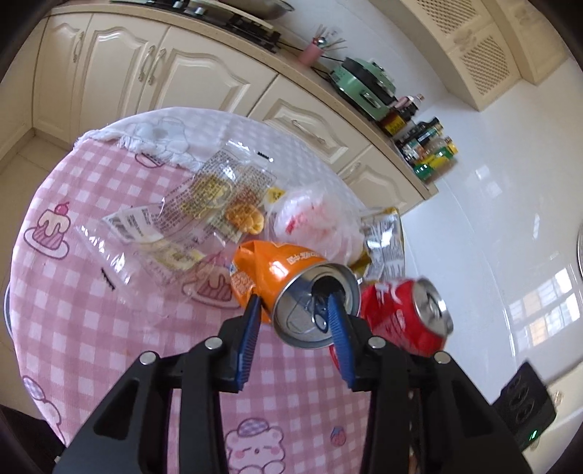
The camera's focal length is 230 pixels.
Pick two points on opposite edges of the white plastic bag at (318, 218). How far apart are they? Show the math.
True size ≈ 10.0 cm
Endpoints: (272, 203), (363, 234)
Size in pixels = √((363 − 272)² + (234 − 203)²) = 96 px
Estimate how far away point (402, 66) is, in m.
0.83
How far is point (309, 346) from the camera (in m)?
0.12
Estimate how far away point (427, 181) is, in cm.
88.8
